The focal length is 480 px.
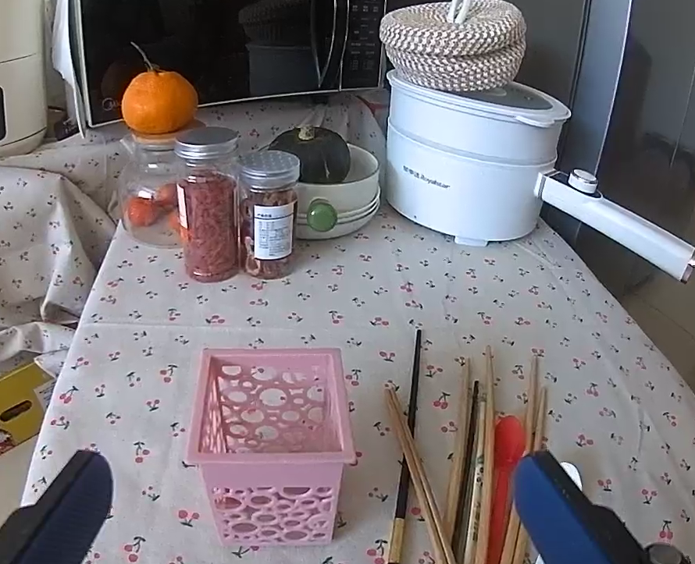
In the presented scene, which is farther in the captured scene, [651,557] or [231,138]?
[231,138]

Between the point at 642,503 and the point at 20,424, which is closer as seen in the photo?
the point at 642,503

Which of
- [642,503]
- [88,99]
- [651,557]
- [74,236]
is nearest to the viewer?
[651,557]

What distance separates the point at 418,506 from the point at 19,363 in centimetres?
59.3

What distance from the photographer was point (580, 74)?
0.606 meters

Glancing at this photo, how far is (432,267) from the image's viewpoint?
532 millimetres

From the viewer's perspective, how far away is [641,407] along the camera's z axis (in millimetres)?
372

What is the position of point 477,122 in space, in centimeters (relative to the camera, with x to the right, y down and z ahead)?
(14.0, -17.1, 48.2)

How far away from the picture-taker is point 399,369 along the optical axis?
39.7cm

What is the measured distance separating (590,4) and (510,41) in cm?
24.9

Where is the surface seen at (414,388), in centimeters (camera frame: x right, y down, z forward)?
(5.4, 8.5, 37.5)

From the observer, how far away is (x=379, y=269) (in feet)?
1.703

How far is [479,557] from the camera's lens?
0.246 meters

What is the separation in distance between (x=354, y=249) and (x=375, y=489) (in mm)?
305

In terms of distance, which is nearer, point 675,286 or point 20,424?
point 20,424

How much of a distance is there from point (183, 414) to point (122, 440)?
0.051 meters

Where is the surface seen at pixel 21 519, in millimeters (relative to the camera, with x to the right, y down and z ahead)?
(-61, 44, 67)

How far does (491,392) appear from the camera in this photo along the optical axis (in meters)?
0.368

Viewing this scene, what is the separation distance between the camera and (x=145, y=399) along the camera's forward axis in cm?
34.0

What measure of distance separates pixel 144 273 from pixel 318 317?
0.634 ft

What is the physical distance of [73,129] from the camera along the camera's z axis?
1.905ft

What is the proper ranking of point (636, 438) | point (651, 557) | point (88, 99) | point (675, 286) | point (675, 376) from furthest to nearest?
point (675, 286)
point (88, 99)
point (675, 376)
point (636, 438)
point (651, 557)

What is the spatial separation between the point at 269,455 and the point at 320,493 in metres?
0.041
